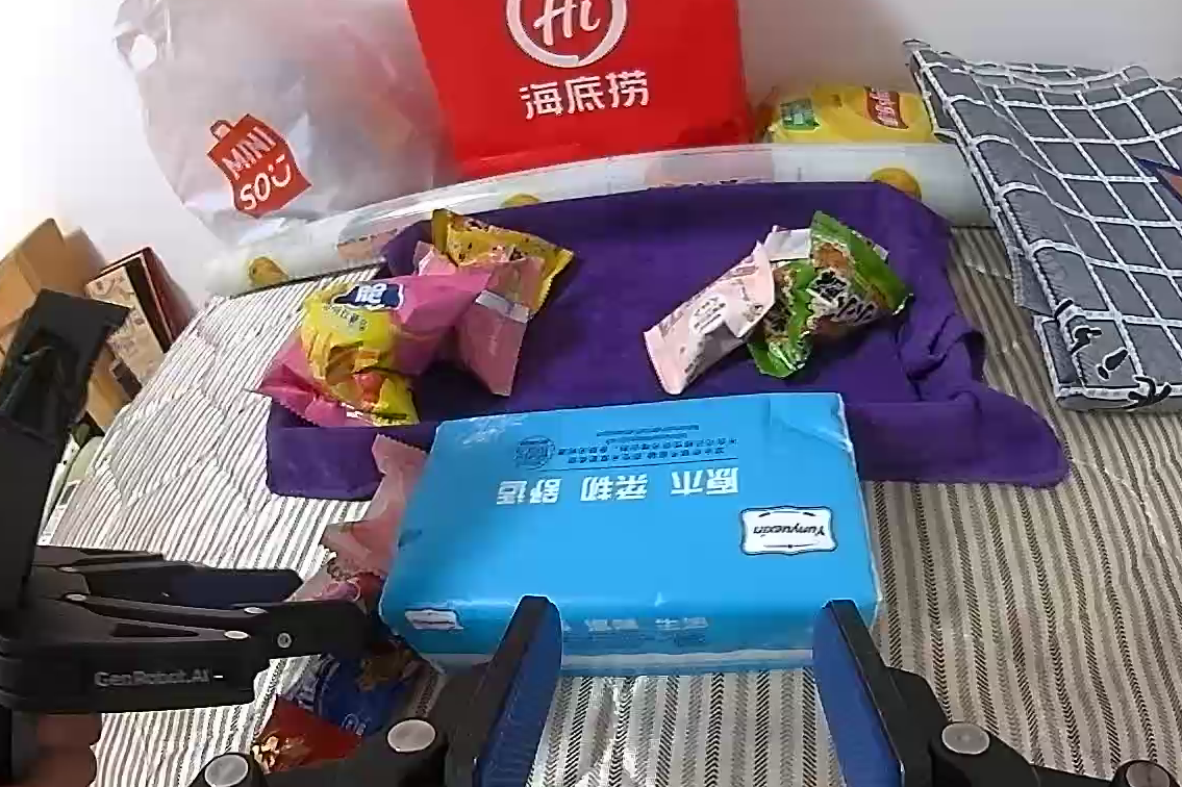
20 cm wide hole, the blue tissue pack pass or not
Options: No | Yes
Yes
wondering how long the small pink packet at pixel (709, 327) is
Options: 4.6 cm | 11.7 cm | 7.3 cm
7.3 cm
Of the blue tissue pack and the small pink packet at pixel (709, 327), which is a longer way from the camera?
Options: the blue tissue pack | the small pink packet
the small pink packet
